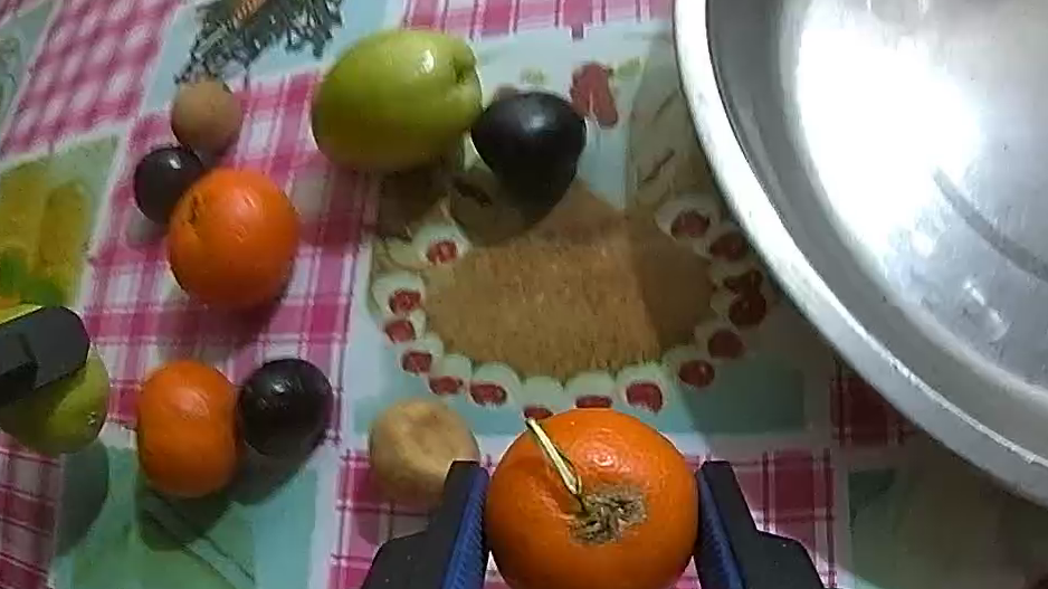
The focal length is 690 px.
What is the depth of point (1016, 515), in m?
0.128
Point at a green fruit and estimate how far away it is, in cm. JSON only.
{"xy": [403, 94], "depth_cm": 15.7}
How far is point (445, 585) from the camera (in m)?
0.082
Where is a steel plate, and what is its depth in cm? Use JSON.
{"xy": [1011, 110], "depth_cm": 16.0}
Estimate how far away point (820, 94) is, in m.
0.170
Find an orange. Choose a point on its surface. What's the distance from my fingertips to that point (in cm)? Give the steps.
Where the fingertips would meet: pixel (589, 494), depth: about 12.9 cm
Orange: pixel (596, 559), depth: about 9.5 cm
Forward = object depth - fingertip depth = 9.5 - 12.9 = -3.4 cm
Right of the fingertips: about 0.1 cm
Down from the fingertips: about 0.0 cm
Total distance = sqrt(forward^2 + right^2 + down^2) = sqrt((-3.4)^2 + 0.1^2 + 0.0^2) = 3.4 cm
